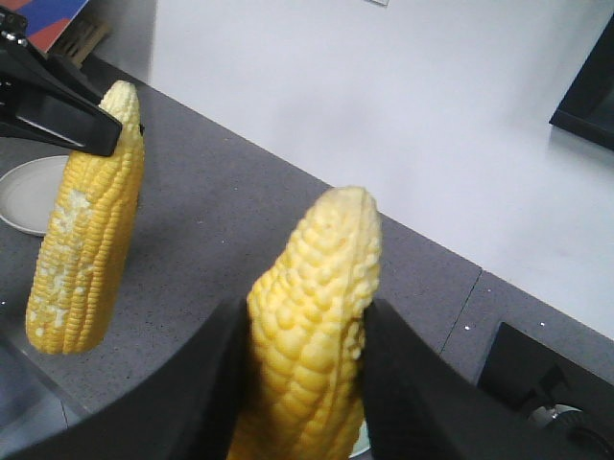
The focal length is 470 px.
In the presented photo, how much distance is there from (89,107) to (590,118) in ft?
1.920

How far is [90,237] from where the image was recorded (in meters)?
0.292

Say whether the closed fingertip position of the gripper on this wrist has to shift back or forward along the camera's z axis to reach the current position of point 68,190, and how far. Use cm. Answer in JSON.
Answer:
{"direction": "forward", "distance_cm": 16.7}

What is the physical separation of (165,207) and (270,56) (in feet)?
1.140

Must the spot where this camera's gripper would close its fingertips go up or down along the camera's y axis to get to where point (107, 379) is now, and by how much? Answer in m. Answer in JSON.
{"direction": "down", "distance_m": 0.161}

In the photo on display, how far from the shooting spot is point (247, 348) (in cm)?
10.9

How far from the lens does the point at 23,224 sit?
2.281ft

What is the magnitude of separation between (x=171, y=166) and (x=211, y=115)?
0.204 m

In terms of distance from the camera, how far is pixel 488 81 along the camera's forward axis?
2.337ft

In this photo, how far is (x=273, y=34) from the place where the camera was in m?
0.870

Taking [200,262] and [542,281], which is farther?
[542,281]

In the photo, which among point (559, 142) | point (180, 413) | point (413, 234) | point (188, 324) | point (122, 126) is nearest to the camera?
point (180, 413)

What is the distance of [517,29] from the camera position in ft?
2.173

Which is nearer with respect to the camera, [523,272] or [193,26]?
[523,272]

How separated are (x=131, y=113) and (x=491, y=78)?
581 mm

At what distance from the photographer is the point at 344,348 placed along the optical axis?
0.090 meters

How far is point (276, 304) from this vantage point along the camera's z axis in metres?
0.109

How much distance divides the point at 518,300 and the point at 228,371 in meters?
0.824

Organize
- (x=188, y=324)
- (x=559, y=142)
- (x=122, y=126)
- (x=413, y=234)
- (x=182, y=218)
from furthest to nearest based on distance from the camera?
(x=413, y=234) → (x=182, y=218) → (x=559, y=142) → (x=188, y=324) → (x=122, y=126)

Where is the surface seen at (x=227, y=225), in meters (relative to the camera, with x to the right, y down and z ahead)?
(-0.132, 0.015, 0.798)

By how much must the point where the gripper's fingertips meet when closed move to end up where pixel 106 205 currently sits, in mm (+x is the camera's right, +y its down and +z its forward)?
(-121, -37, 170)

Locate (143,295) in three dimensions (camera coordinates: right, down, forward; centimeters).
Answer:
(-22.4, 10.9, 65.6)

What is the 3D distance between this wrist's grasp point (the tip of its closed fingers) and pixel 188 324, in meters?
0.552

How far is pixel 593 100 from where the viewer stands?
1.938ft

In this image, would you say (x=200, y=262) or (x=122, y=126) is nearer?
(x=122, y=126)

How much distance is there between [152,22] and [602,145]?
34.35 inches

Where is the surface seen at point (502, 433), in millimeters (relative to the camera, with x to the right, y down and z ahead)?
(27, 30, 67)
